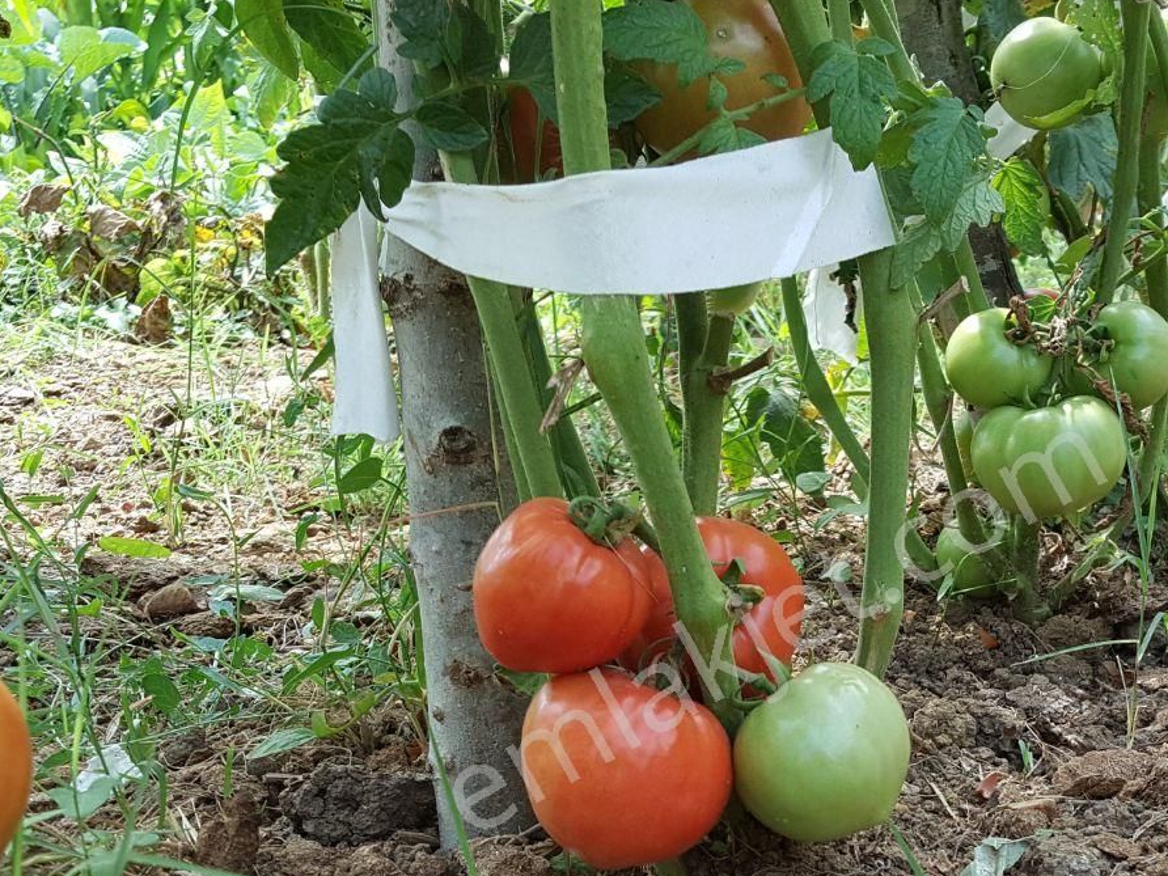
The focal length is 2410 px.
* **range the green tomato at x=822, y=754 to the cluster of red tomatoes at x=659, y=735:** 0.059 m.
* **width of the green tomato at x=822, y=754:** 0.065 m.
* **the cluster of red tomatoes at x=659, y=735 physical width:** 0.161 m.
